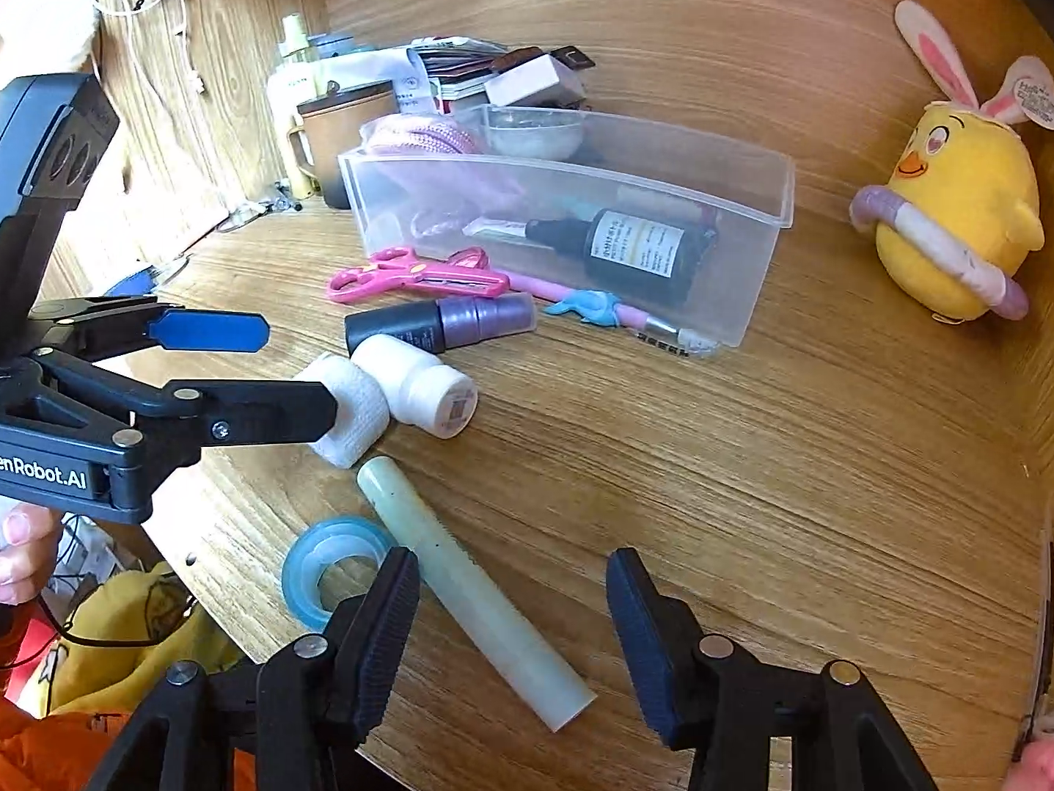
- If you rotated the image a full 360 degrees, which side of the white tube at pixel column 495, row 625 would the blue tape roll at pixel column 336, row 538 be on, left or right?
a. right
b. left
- b
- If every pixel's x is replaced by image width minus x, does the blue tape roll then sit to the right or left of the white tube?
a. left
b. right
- b
